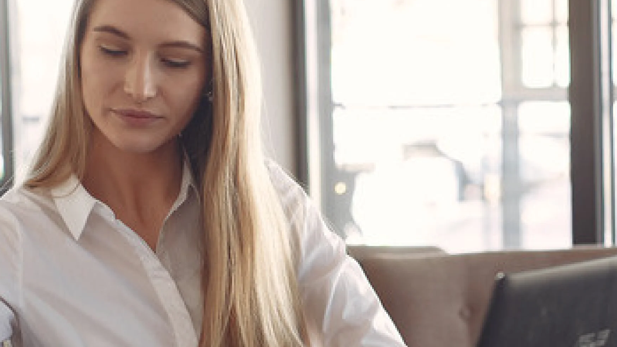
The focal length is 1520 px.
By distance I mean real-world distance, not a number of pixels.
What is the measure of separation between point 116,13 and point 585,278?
823 mm

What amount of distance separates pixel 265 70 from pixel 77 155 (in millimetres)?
3034

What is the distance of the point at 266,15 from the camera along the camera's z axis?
494 cm

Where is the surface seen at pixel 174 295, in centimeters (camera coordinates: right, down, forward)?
(-17, 15, 189)

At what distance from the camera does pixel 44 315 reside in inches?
71.8

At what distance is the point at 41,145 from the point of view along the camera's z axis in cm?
197

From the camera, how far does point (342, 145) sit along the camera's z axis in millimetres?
4878

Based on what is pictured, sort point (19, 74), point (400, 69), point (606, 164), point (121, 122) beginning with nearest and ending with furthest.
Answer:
1. point (121, 122)
2. point (606, 164)
3. point (400, 69)
4. point (19, 74)

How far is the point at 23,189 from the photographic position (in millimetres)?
1909

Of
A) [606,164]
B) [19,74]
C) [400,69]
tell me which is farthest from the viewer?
[19,74]

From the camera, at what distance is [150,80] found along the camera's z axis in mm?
1838

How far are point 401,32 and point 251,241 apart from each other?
2.76 metres

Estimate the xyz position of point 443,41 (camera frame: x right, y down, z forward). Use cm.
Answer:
(39, -38, 442)

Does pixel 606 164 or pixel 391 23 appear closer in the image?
pixel 606 164

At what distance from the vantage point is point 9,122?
19.3 feet

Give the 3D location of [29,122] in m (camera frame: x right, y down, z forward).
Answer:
(-1.07, -0.19, 5.91)

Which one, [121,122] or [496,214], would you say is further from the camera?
[496,214]

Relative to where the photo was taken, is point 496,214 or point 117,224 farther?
point 496,214

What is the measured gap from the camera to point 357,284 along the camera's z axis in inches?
79.9

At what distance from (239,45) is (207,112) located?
0.38 feet

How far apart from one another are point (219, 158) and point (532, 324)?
797mm

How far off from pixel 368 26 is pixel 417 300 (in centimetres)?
229

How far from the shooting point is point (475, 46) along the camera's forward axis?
4.29m
